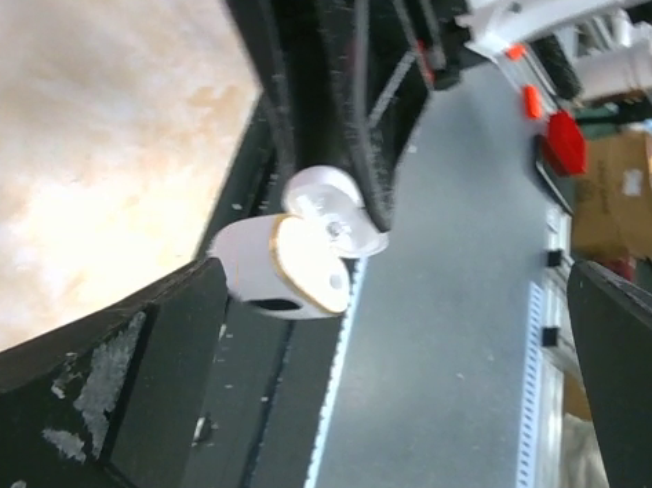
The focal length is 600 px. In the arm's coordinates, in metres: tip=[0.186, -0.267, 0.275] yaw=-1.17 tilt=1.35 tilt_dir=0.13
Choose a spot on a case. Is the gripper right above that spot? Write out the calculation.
Case: at (287, 262)
Going straight down, the gripper lands at: (242, 304)
Gap right in the image ≈ 0.004 m
Gap up in the image ≈ 0.011 m
Image right, in the arm's axes = (cos(yaw), sin(yaw)) = (cos(-1.17), sin(-1.17)) = (0.390, -0.921)
Image up, in the arm's axes = (-sin(yaw), cos(yaw)) = (0.921, 0.390)
Move = gap right × image right + gap up × image up = 0.004 × (0.390, -0.921) + 0.011 × (0.921, 0.390) = (0.012, 0.001) m
Goal = tip + move = (0.186, -0.267) + (0.012, 0.001) = (0.198, -0.266) m
Length of the move = √(0.012² + 0.001²) = 0.012 m
Lined up (within 0.02 m)? 0.012 < 0.02, so yes
